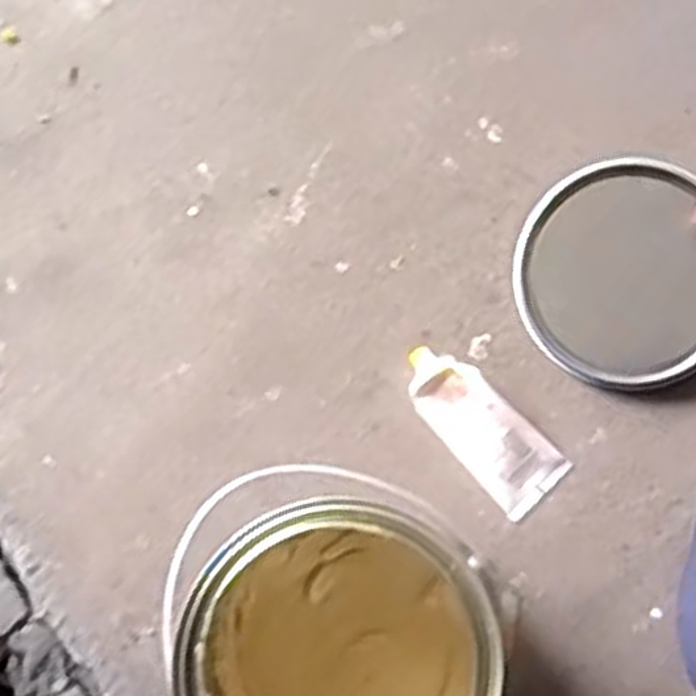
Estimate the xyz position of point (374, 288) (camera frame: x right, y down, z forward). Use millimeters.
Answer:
(18, -40, 667)

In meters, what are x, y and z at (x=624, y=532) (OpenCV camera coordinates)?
(0.177, 0.118, 0.626)

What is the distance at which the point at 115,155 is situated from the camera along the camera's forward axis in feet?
2.33

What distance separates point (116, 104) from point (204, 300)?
0.16 m

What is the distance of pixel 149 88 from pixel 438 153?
0.21 metres

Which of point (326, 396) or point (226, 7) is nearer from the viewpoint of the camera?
point (326, 396)

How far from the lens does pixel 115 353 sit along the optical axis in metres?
0.69

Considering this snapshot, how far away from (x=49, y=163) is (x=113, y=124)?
51 millimetres

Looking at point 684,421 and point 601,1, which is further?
point 601,1

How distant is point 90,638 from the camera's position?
2.158 ft

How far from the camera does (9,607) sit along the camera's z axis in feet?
2.30

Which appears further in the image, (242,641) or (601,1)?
(601,1)

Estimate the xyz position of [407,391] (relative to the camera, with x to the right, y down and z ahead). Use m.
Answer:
(0.039, 0.028, 0.646)

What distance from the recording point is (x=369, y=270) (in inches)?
26.39

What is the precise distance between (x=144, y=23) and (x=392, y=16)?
178 mm

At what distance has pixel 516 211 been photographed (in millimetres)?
669

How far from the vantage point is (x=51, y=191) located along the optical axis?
2.329 feet

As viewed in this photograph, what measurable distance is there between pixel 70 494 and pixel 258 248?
0.20 meters

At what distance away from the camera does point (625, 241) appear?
24.84 inches

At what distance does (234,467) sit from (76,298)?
16.0 centimetres

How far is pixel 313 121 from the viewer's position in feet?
2.29
